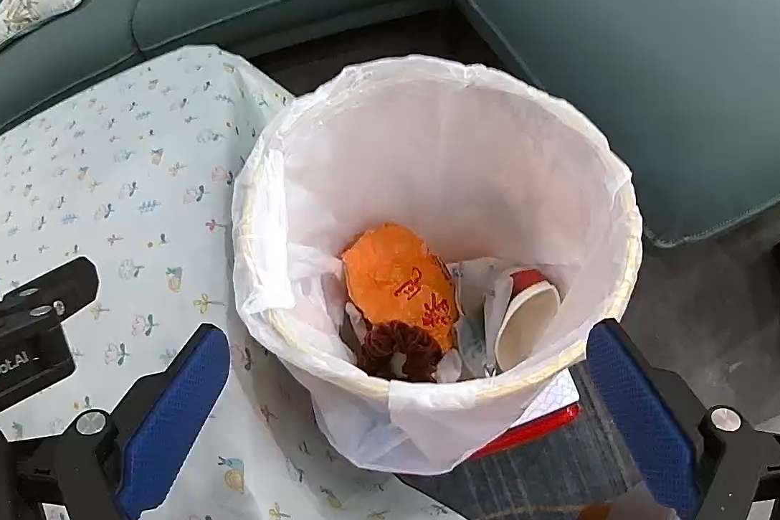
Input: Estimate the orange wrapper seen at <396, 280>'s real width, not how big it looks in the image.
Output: About 3.4 inches.
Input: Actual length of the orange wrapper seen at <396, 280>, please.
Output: About 5.1 inches.
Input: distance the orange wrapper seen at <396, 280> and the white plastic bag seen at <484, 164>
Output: About 5.1 inches.
